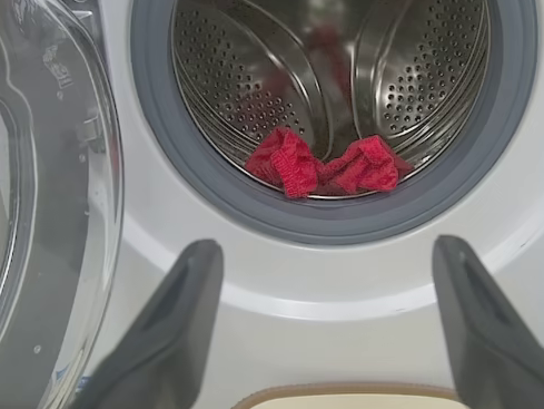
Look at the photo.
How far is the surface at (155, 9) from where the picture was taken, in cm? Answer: 44.0 centimetres
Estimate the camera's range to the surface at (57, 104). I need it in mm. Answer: 321 millimetres
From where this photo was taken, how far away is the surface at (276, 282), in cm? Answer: 55.1 centimetres
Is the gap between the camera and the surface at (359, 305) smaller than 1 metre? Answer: yes
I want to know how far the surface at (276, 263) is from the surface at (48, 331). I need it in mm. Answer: 234 millimetres
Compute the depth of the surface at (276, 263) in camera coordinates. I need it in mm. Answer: 543 millimetres
